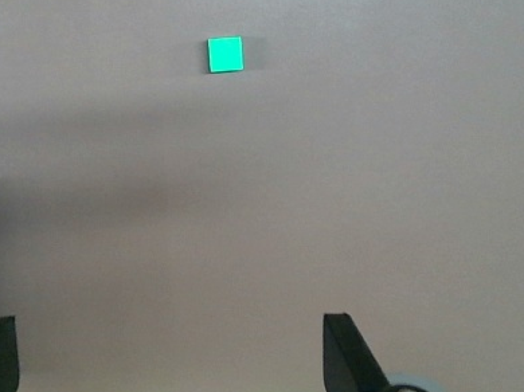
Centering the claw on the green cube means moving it 4 cm right and 11 cm up.
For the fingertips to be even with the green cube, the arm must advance 42 cm.
